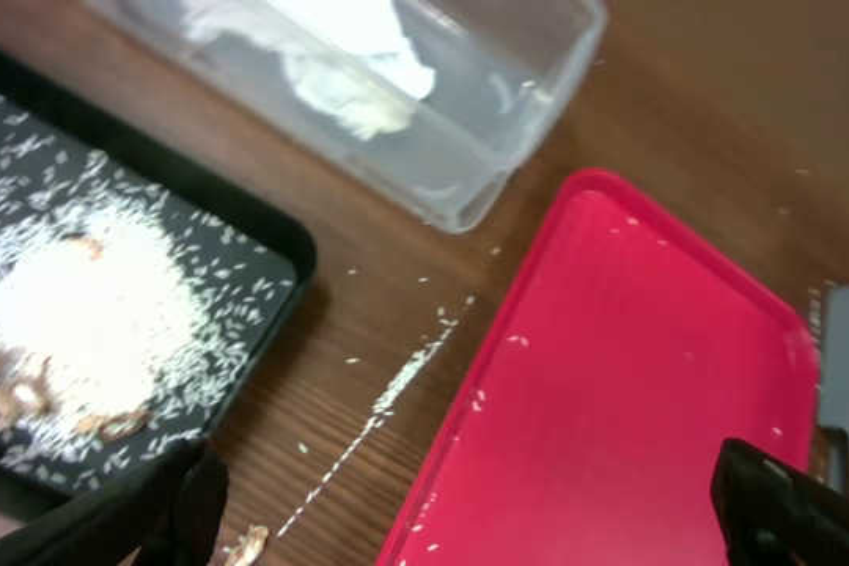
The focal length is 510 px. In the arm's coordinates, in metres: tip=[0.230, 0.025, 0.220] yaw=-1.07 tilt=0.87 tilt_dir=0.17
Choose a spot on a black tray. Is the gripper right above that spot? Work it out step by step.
Black tray: at (40, 110)
Where the gripper would land: (320, 468)
Offset right in the picture ≈ -0.184 m
Offset up in the picture ≈ 0.197 m
Picture right, in the arm's axes = (cos(yaw), sin(yaw)) = (cos(-1.07), sin(-1.07)) = (0.480, -0.877)
Picture up, in the arm's axes = (-sin(yaw), cos(yaw)) = (0.877, 0.480)
Move = offset right × picture right + offset up × picture up = -0.184 × (0.480, -0.877) + 0.197 × (0.877, 0.480) = (0.084, 0.256) m
Goal = tip + move = (0.230, 0.025) + (0.084, 0.256) = (0.314, 0.281) m
Length of the move = √(0.084² + 0.256²) = 0.269 m
Lined up (within 0.02 m)? 0.269 ≥ 0.02, so no
